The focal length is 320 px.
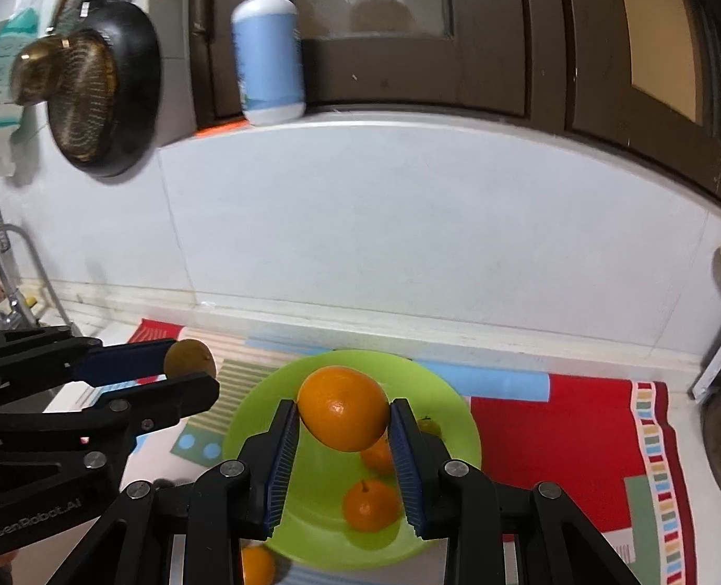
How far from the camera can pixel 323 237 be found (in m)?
0.296

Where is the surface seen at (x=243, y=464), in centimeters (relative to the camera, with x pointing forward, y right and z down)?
(7.1, -3.0, 4.5)

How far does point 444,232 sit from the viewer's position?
270 millimetres

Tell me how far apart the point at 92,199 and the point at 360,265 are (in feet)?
1.256

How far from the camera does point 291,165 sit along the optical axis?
0.262 m

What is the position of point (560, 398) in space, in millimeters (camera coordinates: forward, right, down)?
(282, 216, 107)

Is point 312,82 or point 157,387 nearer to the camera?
point 157,387

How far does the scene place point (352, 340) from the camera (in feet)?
1.101

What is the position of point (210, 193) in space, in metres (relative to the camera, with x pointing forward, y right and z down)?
(0.289, -0.150, -0.103)

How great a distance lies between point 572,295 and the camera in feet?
0.886

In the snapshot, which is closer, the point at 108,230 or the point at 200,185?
the point at 200,185

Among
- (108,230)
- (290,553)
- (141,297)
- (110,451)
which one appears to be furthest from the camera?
(141,297)

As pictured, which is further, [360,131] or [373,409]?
[360,131]

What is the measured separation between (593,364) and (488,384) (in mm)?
132

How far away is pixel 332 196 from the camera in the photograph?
27.2 centimetres

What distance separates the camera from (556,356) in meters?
0.292

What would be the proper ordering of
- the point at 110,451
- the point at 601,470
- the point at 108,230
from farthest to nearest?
the point at 108,230 > the point at 601,470 > the point at 110,451

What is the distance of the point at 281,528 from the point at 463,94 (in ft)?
1.312

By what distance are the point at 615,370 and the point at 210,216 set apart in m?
0.485

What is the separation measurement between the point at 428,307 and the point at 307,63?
280mm

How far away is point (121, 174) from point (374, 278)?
1.073 ft

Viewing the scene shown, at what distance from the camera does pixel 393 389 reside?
0.988 feet

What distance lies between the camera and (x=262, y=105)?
0.242 metres
